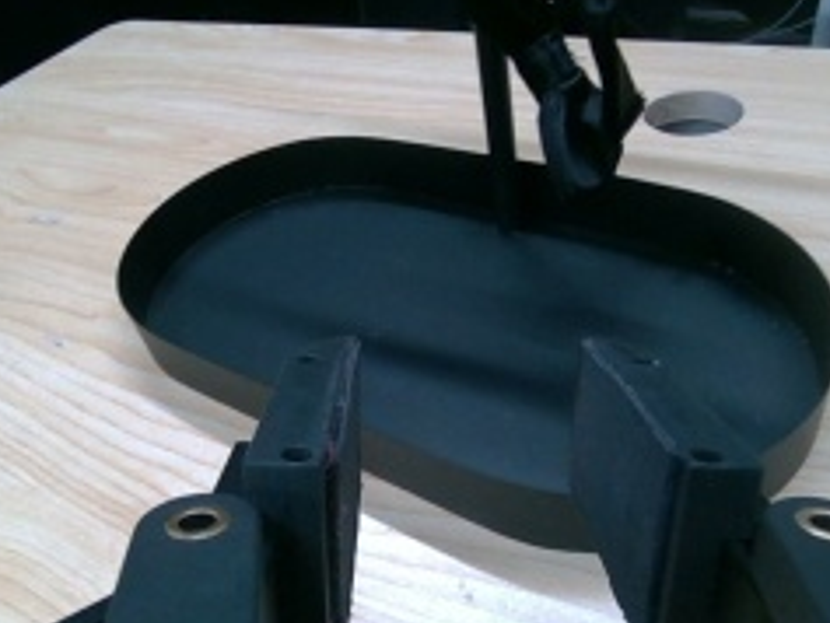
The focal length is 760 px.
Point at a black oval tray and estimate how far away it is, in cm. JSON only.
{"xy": [337, 239], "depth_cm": 36.8}
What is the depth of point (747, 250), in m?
0.284
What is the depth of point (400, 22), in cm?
157.8
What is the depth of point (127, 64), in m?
0.610
